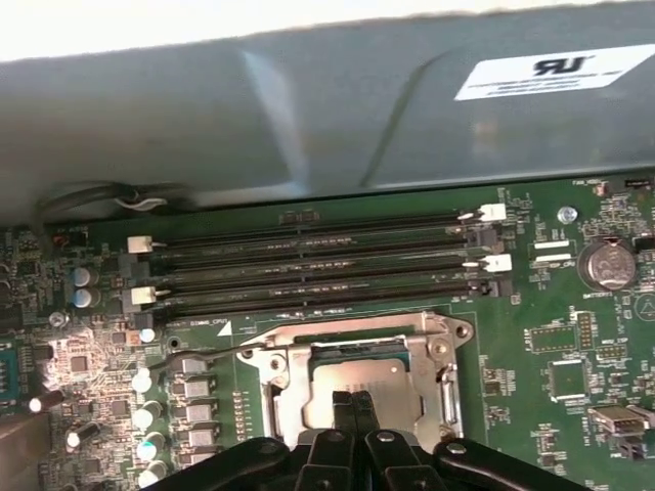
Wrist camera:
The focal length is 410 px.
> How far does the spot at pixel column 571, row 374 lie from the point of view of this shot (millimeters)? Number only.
177
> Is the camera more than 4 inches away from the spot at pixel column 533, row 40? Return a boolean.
False
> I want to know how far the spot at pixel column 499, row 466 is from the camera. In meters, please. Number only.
0.10
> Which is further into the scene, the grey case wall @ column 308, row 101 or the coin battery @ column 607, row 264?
coin battery
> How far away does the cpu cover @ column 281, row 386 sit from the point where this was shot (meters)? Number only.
0.17
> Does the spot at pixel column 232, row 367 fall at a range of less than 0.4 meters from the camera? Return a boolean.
True
